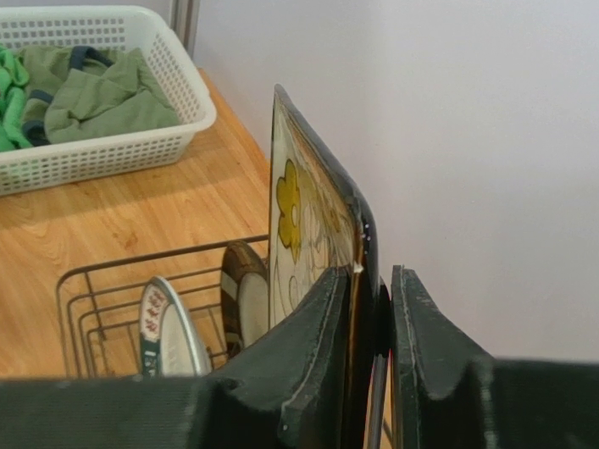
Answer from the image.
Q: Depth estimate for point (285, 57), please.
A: 740 mm
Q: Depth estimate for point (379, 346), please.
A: 121 mm
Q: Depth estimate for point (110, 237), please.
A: 711 mm
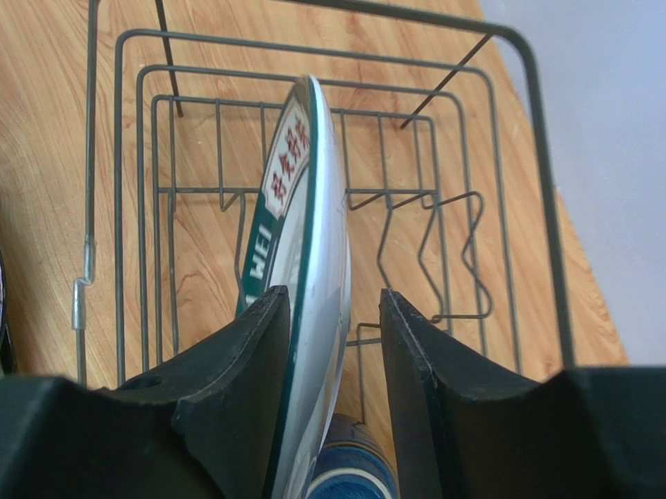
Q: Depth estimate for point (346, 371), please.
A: 330 mm
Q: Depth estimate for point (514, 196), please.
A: 402 mm
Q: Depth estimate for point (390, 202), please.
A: 355 mm
